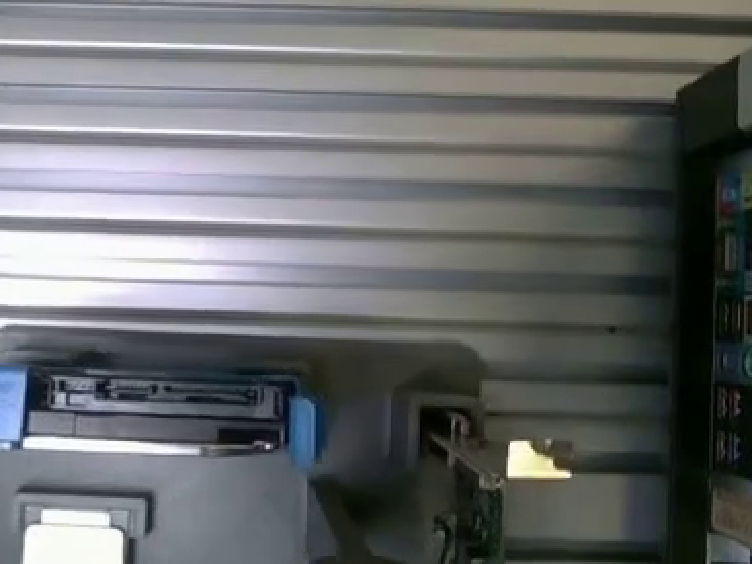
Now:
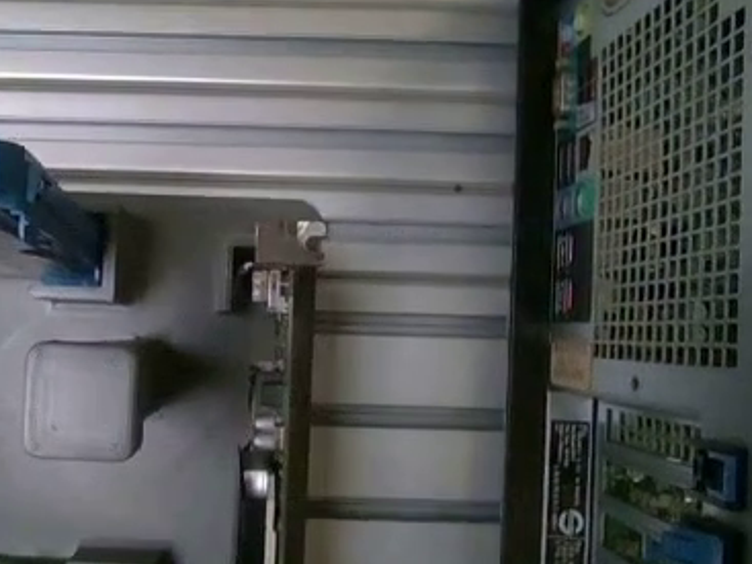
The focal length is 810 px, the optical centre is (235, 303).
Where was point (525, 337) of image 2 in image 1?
[686, 482]
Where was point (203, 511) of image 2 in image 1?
out of view
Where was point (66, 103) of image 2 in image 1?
[234, 247]
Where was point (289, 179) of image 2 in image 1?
[449, 322]
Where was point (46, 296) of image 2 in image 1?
hidden
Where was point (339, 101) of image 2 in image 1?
[497, 245]
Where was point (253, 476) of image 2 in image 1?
out of view
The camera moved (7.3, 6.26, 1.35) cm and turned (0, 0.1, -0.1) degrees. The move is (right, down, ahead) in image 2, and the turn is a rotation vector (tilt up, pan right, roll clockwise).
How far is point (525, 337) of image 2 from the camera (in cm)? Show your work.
In image 1: (686, 482)
Lens distortion: small
Without the rotation = (686, 482) rotated by (0, -0.1, 0.1) degrees = (684, 483)
Parallax in x = 684 - 525 = 159 px
Pixels from centre = 684 - 235 = 449 px
Depth = (focal length * move right - pixels from centre * move ahead) / parallax = (810 * 7.3 - 449 * 1.35) / 159 = (5913 - 606.15) / 159 = 5306.85 / 159 = 33.4 cm
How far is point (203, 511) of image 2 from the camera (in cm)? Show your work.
In image 1: out of view, so can't triangulate
Depth by eye ≈ 33.9 cm
